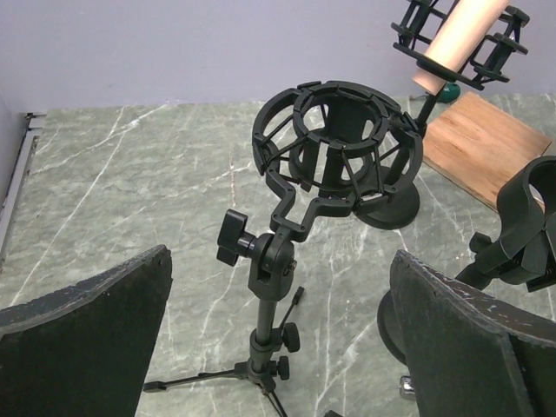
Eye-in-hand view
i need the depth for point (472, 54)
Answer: 0.293 m
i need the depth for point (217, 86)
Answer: 0.634 m
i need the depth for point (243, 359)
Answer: 0.412 m
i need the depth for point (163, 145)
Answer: 0.587 m
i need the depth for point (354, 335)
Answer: 0.434 m
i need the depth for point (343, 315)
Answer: 0.447 m
